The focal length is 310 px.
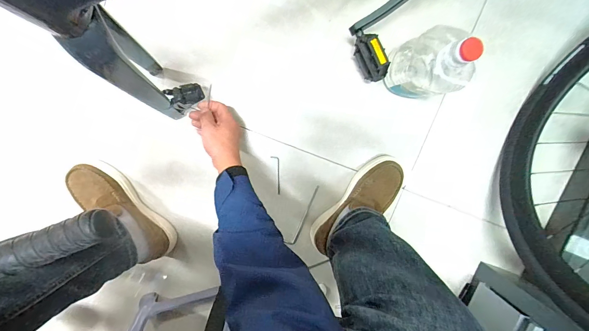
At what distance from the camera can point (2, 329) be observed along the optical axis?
0.377 m

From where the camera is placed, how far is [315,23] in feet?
2.191

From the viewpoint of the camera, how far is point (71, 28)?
0.978ft

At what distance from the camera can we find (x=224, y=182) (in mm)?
514

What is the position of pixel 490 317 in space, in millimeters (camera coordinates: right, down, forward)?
(445, 347, 695)

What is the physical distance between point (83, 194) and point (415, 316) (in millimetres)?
665

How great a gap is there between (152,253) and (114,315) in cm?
24.2

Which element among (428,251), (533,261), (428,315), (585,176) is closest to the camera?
(428,315)

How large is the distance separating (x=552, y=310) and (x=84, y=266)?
0.816 m

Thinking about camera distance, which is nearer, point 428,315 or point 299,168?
point 428,315

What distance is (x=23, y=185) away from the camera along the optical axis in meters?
0.974

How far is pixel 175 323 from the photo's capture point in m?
0.779

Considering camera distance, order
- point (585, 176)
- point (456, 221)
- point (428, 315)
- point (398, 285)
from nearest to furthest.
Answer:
point (428, 315) → point (398, 285) → point (585, 176) → point (456, 221)

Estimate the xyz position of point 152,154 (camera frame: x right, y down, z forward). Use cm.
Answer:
(-31.4, -2.4, 67.7)

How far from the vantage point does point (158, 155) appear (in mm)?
678

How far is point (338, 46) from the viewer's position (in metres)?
0.673

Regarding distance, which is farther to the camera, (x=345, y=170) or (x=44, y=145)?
(x=44, y=145)

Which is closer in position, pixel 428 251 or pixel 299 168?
pixel 299 168

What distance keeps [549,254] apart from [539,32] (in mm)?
480

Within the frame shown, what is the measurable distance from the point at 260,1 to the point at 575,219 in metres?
0.854

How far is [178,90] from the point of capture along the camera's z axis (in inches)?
23.18

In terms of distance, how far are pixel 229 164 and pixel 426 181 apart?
68.3cm

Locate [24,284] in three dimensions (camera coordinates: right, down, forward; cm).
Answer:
(-36.4, 16.1, 41.1)
